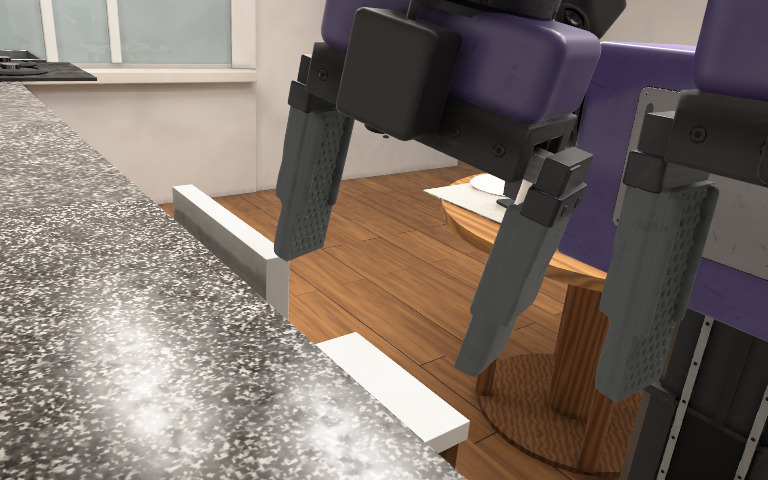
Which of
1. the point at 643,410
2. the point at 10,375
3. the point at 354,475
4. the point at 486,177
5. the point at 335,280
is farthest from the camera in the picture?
the point at 335,280

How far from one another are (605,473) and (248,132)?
122.55 inches

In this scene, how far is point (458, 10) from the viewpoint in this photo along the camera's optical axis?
0.196 metres

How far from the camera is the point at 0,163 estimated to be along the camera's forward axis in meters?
1.302

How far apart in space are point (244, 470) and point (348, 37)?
412 millimetres

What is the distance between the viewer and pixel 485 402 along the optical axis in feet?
7.055

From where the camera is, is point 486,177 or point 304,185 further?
point 486,177

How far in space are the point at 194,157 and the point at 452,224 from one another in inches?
103.83

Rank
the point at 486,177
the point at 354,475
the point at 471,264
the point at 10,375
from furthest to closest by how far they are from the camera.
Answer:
the point at 471,264
the point at 486,177
the point at 10,375
the point at 354,475

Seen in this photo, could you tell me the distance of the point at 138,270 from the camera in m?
0.863

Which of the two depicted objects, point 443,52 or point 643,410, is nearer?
point 443,52

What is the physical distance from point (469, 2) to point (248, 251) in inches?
30.64

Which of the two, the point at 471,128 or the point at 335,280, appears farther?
the point at 335,280

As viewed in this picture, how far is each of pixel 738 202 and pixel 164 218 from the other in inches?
34.49

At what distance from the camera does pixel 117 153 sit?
3640mm

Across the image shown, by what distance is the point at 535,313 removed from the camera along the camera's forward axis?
2.867m

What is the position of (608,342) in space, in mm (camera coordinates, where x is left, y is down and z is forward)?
(-76, 34, 204)

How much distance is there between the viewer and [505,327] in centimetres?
24.5

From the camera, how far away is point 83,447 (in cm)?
52.7

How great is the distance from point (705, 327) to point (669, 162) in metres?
0.712

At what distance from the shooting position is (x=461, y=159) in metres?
0.212

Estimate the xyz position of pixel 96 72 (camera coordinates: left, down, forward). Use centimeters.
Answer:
(158.6, -92.4, 333.7)

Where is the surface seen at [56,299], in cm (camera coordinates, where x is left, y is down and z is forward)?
(41.5, 7.5, 76.7)
